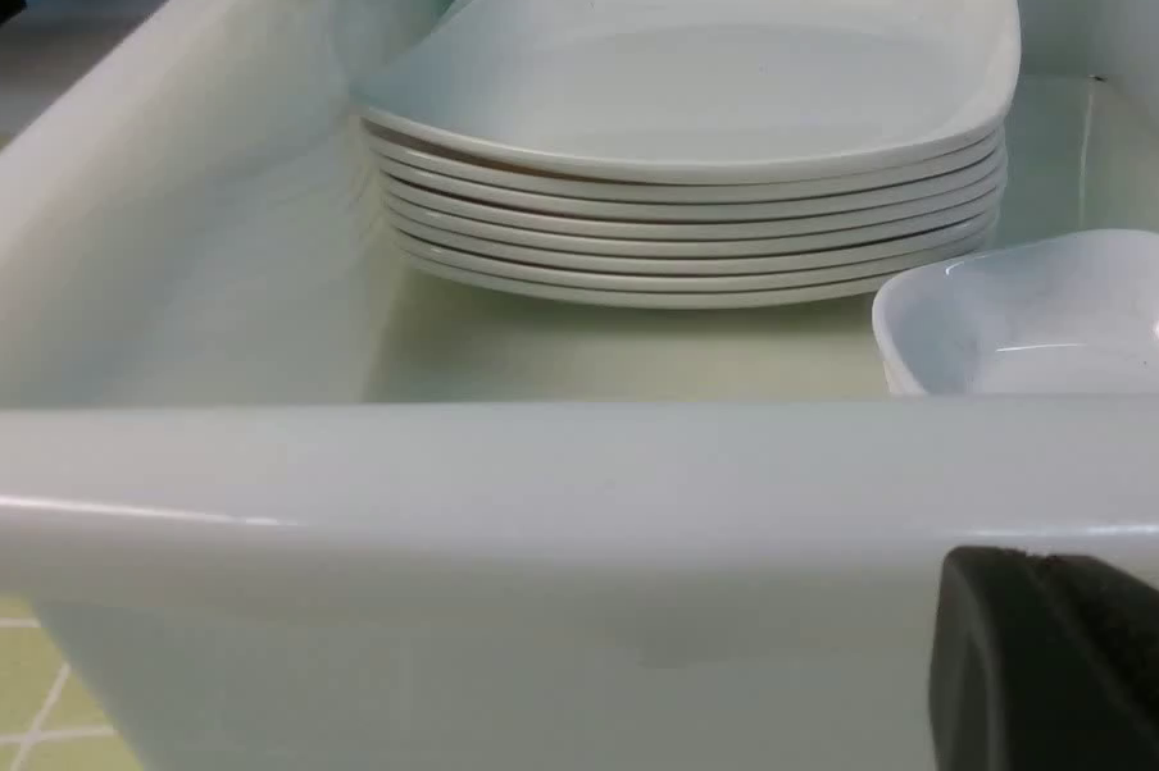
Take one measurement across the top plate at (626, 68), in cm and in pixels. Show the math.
Physical size ≈ 22.8 cm
Edges: (390, 66), (1017, 70)
Size in pixels = √((1017 − 390)² + (70 − 66)²) = 627 px
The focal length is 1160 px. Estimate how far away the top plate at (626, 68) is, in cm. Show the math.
Depth = focal length × physical size ÷ size in pixels = 1160 × 22.8 ÷ 627 = 42.2 cm
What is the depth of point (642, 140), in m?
0.39
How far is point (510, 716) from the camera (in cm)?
18.2
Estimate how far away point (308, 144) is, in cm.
37.9
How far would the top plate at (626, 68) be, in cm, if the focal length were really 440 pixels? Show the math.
Depth = focal length × physical size ÷ size in pixels = 440 × 22.8 ÷ 627 = 16.0 cm
